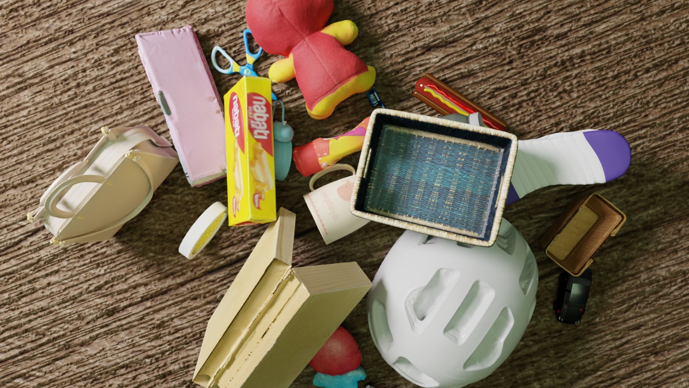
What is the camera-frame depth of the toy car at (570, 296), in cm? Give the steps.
Edges: (586, 269), (575, 323)
True span across the line of sight ≈ 8.4 cm
Span in the image = √((586 - 575)² + (323 - 269)²) = 55 px
Focal length ≈ 490 px
Depth = focal length × true span / span in the image = 490 × 8.4 / 55 = 74.8 cm
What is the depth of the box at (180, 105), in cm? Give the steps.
Edges: (162, 30), (218, 179)
True span across the line of sight ≈ 23.7 cm
Span in the image = √((218 - 162)² + (179 - 30)²) = 159 px
Depth = focal length × true span / span in the image = 490 × 23.7 / 159 = 73.0 cm
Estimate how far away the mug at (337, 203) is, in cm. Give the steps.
Edges: (323, 169), (353, 232)
True span across the line of sight ≈ 10.4 cm
Span in the image = √((353 - 323)² + (232 - 169)²) = 70 px
Depth = focal length × true span / span in the image = 490 × 10.4 / 70 = 72.8 cm
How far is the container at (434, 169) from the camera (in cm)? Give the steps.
Edges: (359, 158), (508, 191)
True span across the line of sight ≈ 19.9 cm
Span in the image = √((508 - 359)² + (191 - 158)²) = 153 px
Depth = focal length × true span / span in the image = 490 × 19.9 / 153 = 63.7 cm
